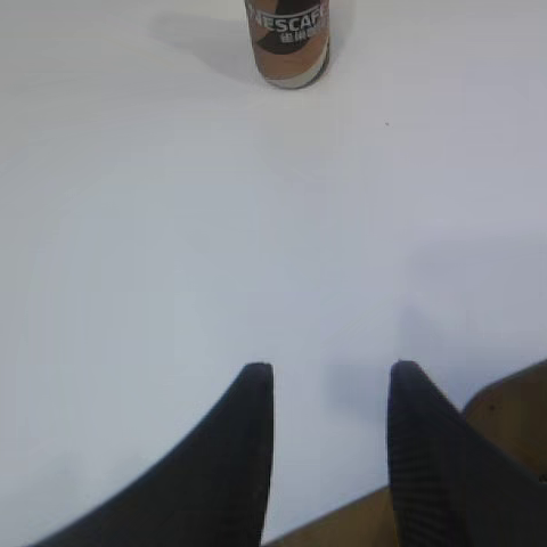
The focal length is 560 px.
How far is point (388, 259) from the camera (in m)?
0.361
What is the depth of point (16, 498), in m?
0.305
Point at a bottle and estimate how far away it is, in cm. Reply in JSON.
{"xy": [288, 29], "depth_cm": 37.6}
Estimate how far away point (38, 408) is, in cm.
32.6
